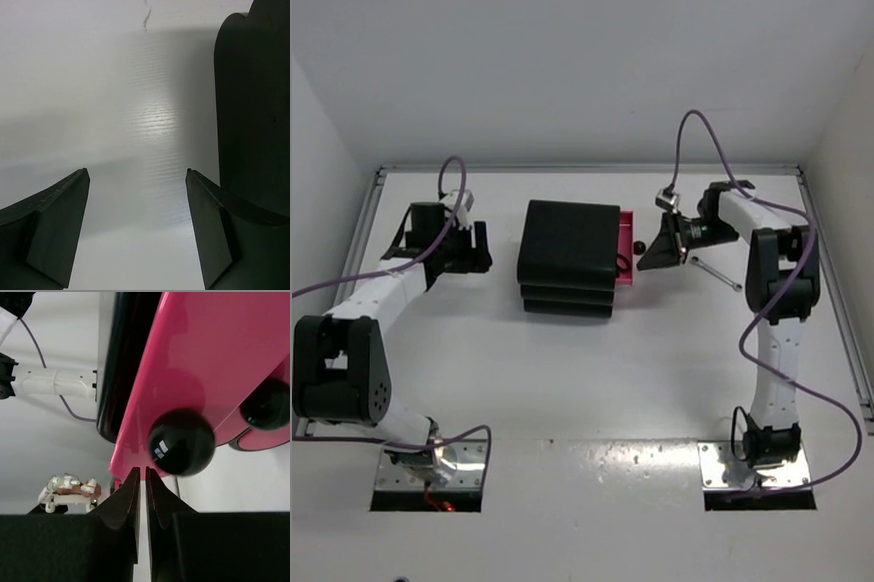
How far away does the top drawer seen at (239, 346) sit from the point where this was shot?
8.5 cm.
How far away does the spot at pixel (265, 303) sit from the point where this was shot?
6.8 cm.
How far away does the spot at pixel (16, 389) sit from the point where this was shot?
56.1 cm.
